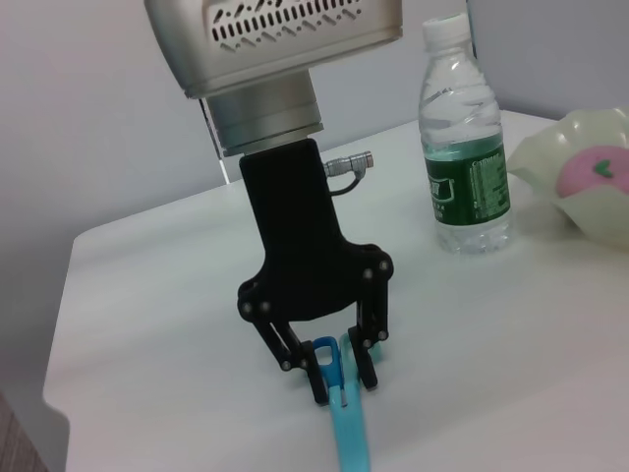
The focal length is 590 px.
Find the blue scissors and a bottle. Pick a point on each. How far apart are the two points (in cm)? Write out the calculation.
Blue scissors: at (341, 373), depth ≈ 36.7 cm
Bottle: at (459, 112), depth ≈ 42.7 cm
Gap across the image ≈ 19.3 cm
Depth gap = 42.7 - 36.7 = 6.0 cm
Total distance = sqrt(gap across the image^2 + depth gap^2) = sqrt(19.3^2 + 6.0^2) = 20.2 cm
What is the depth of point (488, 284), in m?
0.426
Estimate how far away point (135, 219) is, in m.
0.776
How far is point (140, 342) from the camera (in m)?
0.473
